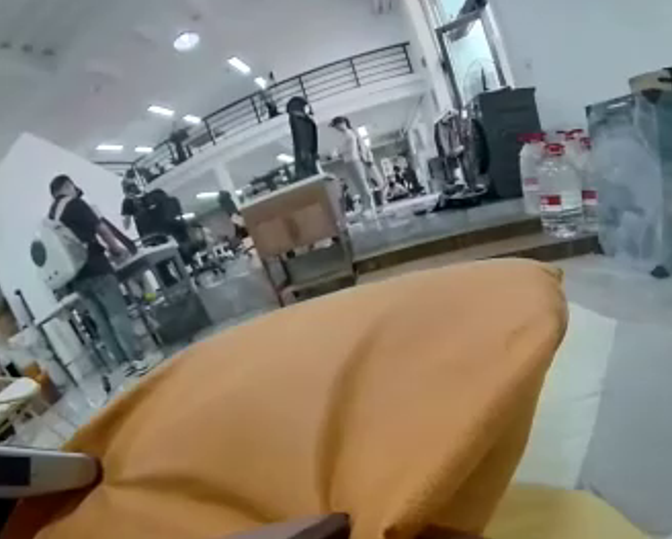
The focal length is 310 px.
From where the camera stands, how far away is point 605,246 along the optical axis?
1.441 meters

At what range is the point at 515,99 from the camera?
2.277 metres

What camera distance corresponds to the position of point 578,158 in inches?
62.07

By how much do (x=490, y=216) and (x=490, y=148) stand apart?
2.203 feet

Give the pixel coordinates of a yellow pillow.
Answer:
(601, 535)

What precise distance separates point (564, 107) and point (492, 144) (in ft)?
2.576

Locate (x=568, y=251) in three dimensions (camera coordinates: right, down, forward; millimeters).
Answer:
(1349, -182, 1576)

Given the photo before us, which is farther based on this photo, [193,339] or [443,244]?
[193,339]

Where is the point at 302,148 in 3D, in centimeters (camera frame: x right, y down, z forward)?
(-26.6, -95.0, 247.0)

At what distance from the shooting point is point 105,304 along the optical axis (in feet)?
6.833

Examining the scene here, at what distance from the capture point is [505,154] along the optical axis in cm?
239.3

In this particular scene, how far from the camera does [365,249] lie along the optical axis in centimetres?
232.6

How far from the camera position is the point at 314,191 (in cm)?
201.3

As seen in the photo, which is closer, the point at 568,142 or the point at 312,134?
the point at 568,142

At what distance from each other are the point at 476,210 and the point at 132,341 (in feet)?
9.148

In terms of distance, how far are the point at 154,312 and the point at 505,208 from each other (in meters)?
2.995

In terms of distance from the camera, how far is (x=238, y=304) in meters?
2.645

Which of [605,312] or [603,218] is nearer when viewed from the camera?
[605,312]
